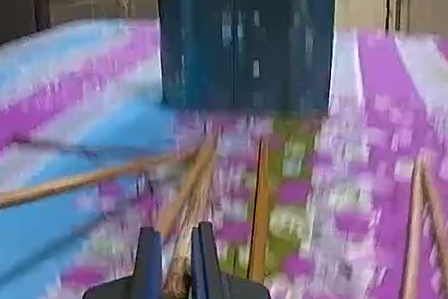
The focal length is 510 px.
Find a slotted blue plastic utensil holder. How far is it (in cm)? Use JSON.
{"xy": [246, 27], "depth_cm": 38.9}
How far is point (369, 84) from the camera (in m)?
0.495
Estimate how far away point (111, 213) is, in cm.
27.7
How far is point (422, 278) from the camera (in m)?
0.205
